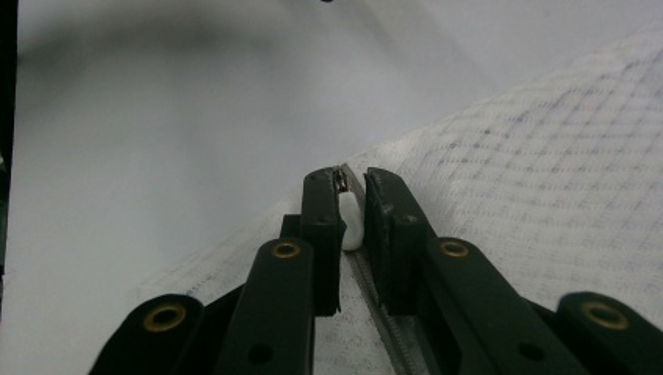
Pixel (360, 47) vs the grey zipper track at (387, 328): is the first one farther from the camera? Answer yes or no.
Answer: Yes
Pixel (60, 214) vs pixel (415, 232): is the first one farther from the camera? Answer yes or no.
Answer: Yes
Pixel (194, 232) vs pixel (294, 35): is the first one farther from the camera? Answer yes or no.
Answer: No
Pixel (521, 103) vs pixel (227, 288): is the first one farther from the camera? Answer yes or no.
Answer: Yes
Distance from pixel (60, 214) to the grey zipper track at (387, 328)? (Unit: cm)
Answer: 15.1
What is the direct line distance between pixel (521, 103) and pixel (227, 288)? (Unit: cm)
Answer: 12.3
